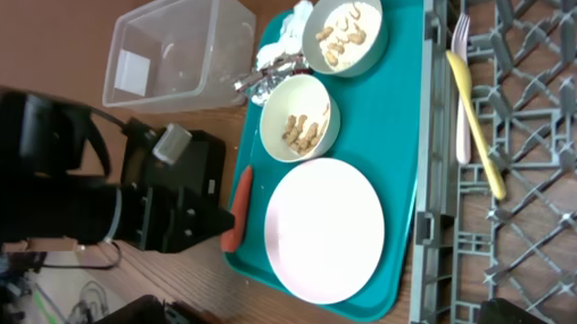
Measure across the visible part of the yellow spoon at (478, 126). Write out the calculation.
Real size ≈ 14.9 cm
Endpoints: (454, 53), (502, 198)
Size in the image = √((502 − 454)² + (198 − 53)²) = 153 px
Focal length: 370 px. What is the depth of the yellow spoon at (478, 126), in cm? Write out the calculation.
Depth = focal length × real size ÷ size in the image = 370 × 14.9 ÷ 153 = 36.0 cm
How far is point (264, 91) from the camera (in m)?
0.567
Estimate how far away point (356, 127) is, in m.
0.491
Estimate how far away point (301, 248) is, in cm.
51.2
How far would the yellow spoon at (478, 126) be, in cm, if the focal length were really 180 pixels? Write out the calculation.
Depth = focal length × real size ÷ size in the image = 180 × 14.9 ÷ 153 = 17.5 cm
